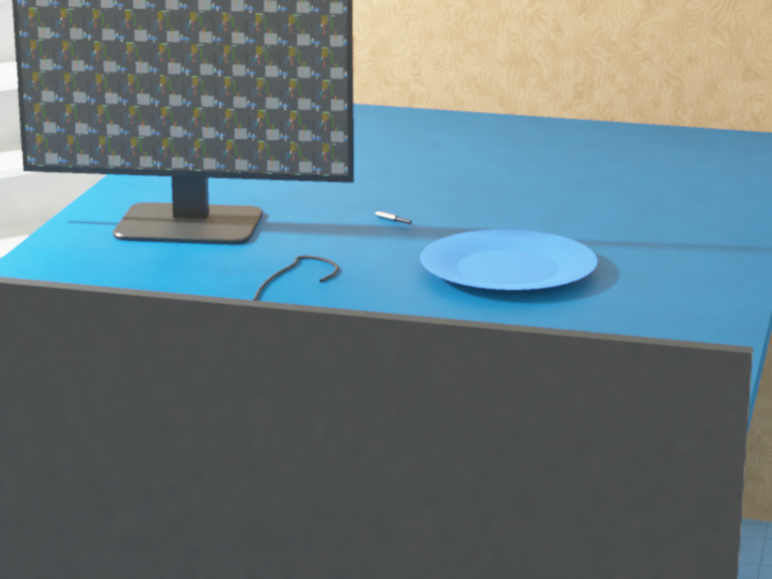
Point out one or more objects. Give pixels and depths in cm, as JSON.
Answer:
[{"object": "plate", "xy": [509, 259], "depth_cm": 317.8}]

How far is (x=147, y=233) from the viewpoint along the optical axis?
3274mm

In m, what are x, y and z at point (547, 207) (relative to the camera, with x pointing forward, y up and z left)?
(3.423, 0.134, -0.266)

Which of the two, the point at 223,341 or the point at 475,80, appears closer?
the point at 223,341

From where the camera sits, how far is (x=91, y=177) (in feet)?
15.247

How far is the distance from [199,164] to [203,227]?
0.099m

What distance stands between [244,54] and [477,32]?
2.629 feet

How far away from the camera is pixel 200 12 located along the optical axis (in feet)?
10.521

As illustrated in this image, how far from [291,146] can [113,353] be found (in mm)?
726

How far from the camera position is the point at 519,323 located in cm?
293.8

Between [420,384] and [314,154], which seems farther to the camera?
[314,154]

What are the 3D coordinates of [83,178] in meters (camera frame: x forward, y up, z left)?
(4.639, 0.249, 0.675)

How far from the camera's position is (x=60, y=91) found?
327.8 centimetres

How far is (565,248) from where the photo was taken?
3.197 meters

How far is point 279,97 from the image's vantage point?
3241mm

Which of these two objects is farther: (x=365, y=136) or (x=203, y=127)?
(x=365, y=136)

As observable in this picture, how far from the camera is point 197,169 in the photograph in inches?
129.83

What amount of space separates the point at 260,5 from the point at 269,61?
8.9 cm
